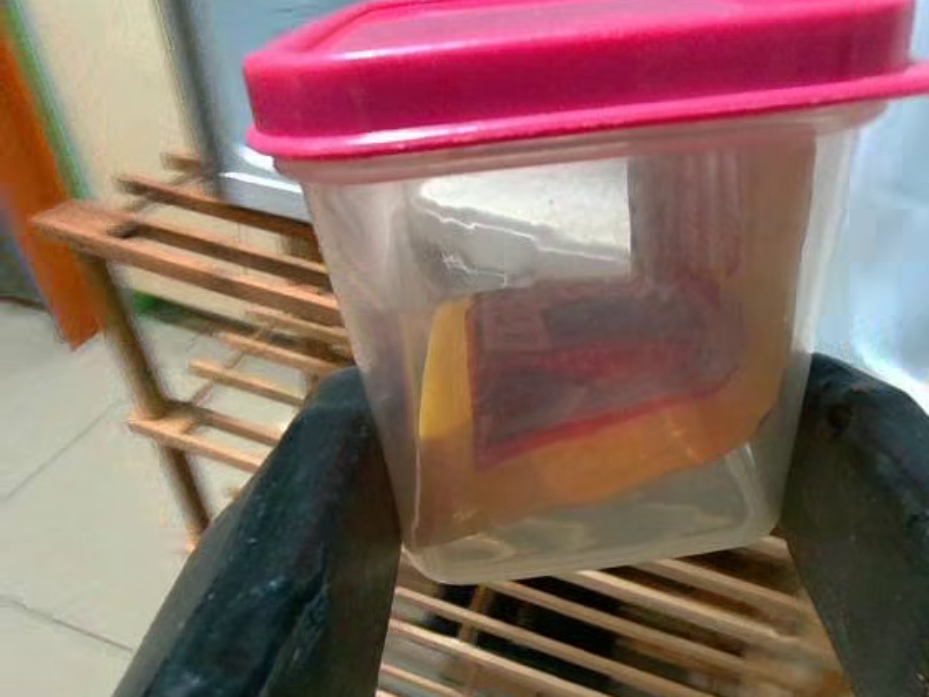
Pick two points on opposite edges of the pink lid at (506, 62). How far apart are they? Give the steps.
Physical span ~ 5.8 cm
Edges: (249, 91), (912, 18)
Apparent span = sqrt((912 - 249)**2 + (91 - 18)**2) = 667 px
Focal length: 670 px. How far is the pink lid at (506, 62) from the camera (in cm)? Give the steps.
Depth = focal length * physical span / apparent span = 670 * 5.8 / 667 = 5.8 cm
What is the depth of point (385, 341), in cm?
7.0
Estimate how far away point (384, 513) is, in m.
0.077
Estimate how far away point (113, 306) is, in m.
0.474
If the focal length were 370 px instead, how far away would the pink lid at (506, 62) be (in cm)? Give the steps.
Depth = focal length * physical span / apparent span = 370 * 5.8 / 667 = 3.2 cm
